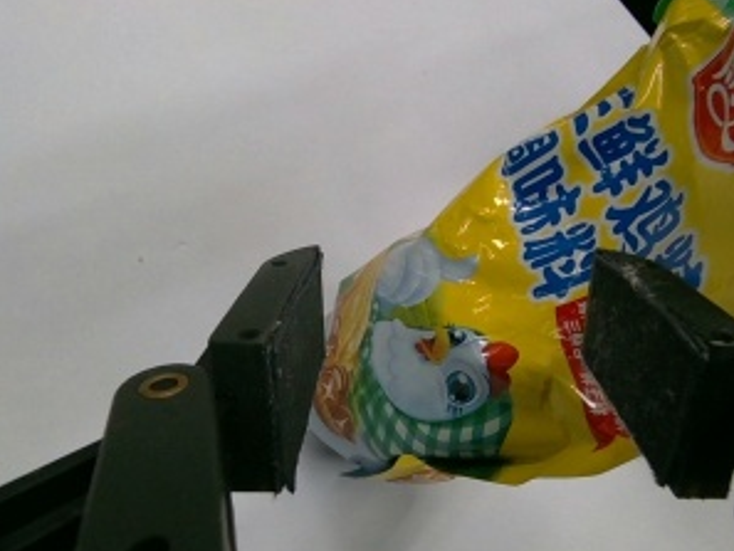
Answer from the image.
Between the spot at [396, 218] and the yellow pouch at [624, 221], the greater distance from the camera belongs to the spot at [396, 218].
